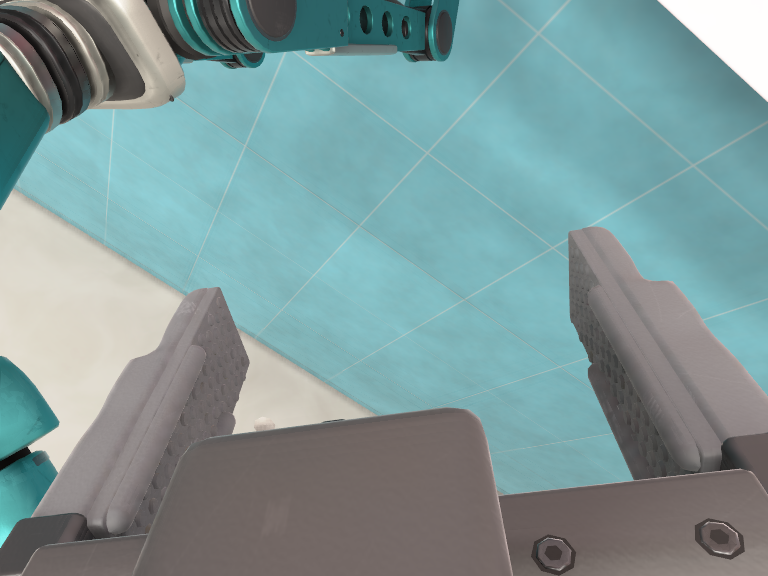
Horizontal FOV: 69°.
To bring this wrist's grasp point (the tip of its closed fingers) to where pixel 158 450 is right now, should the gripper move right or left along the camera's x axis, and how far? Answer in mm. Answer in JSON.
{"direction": "left", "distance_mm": 47}

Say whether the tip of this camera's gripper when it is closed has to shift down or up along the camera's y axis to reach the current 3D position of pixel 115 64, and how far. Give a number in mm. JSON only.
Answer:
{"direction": "up", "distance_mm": 196}

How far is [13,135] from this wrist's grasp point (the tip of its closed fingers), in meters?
0.37

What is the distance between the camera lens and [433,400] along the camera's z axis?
274.3cm

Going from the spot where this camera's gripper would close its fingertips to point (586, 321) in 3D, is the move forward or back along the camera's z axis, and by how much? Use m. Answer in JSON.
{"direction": "back", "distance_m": 0.018}

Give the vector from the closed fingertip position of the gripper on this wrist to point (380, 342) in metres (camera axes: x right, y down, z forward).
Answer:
(-0.019, 0.238, 2.329)

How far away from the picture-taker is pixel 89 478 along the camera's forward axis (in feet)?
0.33

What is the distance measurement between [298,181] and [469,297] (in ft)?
2.30

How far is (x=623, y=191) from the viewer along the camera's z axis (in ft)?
4.46

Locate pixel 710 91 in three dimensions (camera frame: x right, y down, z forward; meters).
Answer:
(0.639, -0.384, 1.097)

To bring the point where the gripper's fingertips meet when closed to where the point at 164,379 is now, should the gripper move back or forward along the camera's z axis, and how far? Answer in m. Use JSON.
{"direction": "back", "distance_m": 0.035}

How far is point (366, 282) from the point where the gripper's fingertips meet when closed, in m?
1.99

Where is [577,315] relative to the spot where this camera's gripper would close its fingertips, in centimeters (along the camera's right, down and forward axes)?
(4.8, 0.4, -0.9)

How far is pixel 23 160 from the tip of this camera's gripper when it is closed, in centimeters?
37.1

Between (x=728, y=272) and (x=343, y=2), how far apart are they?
1.29 m

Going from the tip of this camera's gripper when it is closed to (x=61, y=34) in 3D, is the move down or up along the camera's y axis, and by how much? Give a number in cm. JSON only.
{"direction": "up", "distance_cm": 20.6}

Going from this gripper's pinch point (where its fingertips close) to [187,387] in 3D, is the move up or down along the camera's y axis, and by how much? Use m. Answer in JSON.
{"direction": "down", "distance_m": 0.018}

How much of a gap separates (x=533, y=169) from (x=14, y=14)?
118.7 centimetres

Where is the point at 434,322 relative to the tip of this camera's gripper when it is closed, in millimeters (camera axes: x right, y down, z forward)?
(192, 130, 2016)

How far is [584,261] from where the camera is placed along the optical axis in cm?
13.3
